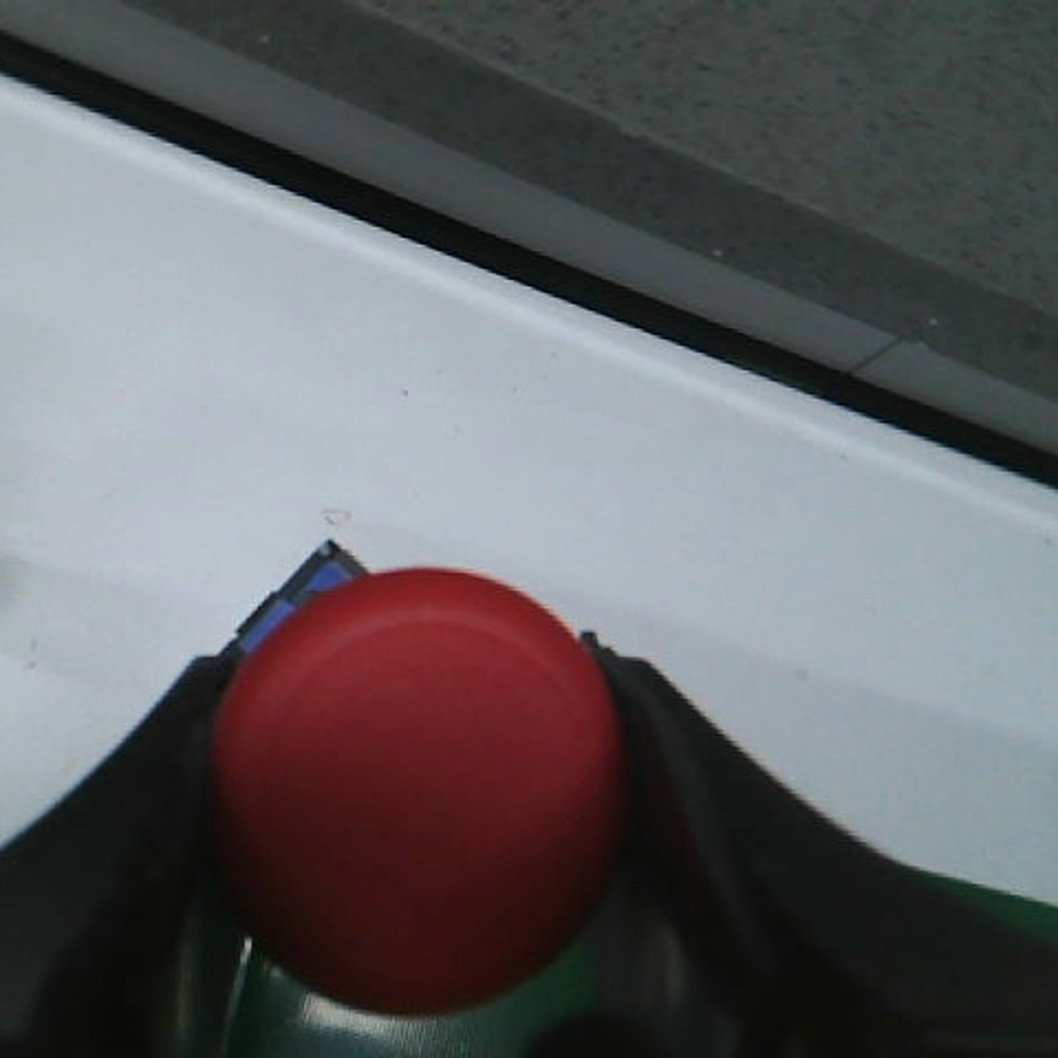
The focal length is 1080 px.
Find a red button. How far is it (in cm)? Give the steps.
Pixel: (419, 750)
Edges: (418, 571), (418, 1012)
Size in pixels = 1012 − 571 = 441 px
Actual size ≈ 4.0 cm
Distance = focal length × actual size ÷ size in pixels = 1080 × 4.0 ÷ 441 = 9.8 cm
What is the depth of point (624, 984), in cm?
10.4
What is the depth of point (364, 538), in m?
0.37
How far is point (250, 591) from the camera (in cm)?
35.0
